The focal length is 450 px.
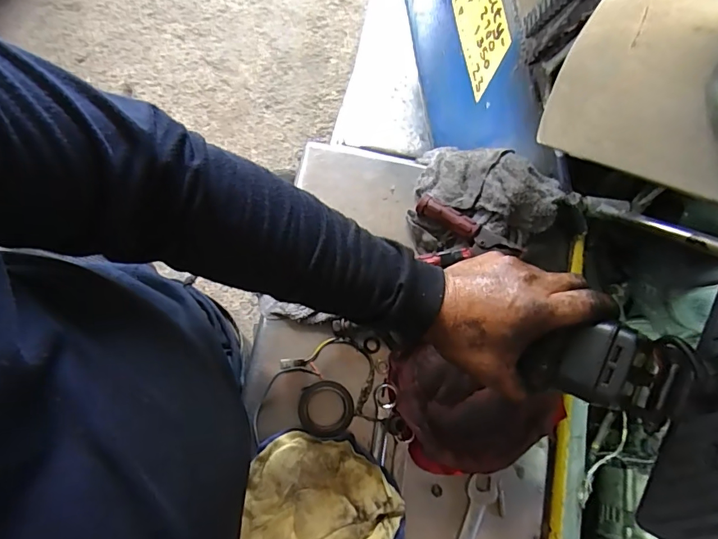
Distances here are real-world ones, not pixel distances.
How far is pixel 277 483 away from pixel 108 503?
24.0 centimetres

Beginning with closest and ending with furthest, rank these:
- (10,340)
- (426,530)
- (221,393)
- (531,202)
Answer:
(10,340) < (221,393) < (426,530) < (531,202)

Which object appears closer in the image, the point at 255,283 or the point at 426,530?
the point at 255,283

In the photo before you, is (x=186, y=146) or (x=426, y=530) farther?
(x=426, y=530)

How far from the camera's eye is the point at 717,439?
335 mm

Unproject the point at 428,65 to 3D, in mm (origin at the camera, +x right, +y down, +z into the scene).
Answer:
(156, -460, 1017)

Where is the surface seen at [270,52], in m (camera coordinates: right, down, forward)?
(-0.312, -0.758, 1.550)

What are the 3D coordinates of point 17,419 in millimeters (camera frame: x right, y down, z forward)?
(-137, 60, 173)

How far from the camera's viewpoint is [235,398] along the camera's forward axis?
35.0cm

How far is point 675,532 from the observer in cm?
33.6

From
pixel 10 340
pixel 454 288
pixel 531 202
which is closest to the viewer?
pixel 10 340

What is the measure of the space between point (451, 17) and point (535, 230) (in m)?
0.517

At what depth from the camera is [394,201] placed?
1.691 ft

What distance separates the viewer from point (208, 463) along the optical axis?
0.275 metres

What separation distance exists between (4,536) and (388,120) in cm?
104.0

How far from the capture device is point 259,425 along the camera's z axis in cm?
44.7

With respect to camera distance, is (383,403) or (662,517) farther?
(383,403)

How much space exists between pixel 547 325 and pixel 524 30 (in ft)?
1.269

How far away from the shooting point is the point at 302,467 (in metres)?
0.432

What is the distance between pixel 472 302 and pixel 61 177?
28.9cm

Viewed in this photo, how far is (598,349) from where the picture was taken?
344mm

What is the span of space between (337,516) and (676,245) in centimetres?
61.1

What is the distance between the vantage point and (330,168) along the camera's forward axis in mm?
514
